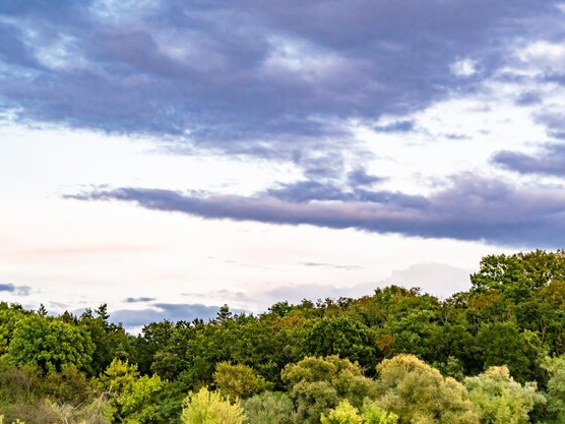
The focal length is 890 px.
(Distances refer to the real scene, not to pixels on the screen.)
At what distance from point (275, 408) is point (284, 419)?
1144mm

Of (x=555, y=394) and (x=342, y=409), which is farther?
(x=555, y=394)

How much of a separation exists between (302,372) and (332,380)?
2.80m

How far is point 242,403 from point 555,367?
2692 centimetres

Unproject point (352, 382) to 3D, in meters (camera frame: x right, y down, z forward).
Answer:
(5.71, 14.02, 73.19)

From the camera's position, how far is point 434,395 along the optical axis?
65.6 m

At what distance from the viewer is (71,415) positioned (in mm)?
72187

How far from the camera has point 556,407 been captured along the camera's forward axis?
7256cm

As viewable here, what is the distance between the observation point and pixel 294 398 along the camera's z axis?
244 ft

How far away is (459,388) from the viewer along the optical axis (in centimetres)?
6619

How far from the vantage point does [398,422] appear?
65.1 meters

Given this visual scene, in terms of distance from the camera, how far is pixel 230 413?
6069 cm

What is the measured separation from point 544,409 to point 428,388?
49.7 ft

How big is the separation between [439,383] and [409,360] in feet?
21.1

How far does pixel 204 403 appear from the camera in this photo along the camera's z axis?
198ft

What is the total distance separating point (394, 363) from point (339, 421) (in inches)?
552

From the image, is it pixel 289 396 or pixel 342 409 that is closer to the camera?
pixel 342 409

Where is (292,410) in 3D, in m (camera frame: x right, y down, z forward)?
(0.79, 16.21, 72.94)

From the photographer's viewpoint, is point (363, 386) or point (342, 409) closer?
point (342, 409)

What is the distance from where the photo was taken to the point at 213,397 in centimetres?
6169

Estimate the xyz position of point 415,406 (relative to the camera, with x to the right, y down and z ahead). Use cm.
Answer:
(971, 1422, 6531)
